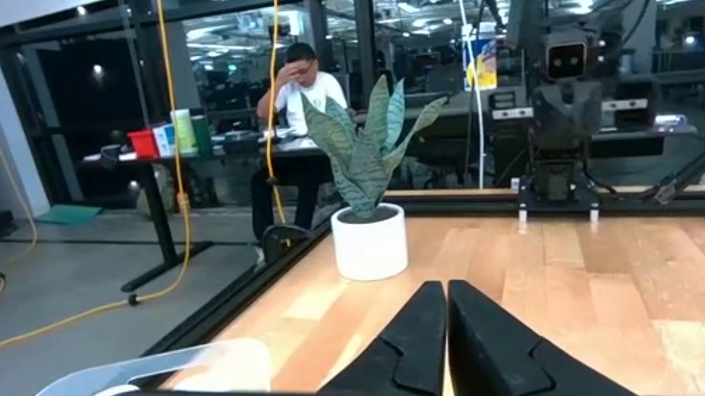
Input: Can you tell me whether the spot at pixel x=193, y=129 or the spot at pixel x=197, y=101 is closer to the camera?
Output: spot at pixel x=193, y=129
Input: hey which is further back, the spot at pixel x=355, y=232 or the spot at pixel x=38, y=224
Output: spot at pixel x=38, y=224
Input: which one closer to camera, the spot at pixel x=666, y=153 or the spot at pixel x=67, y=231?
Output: spot at pixel x=666, y=153
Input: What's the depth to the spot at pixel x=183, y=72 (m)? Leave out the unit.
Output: 3.68
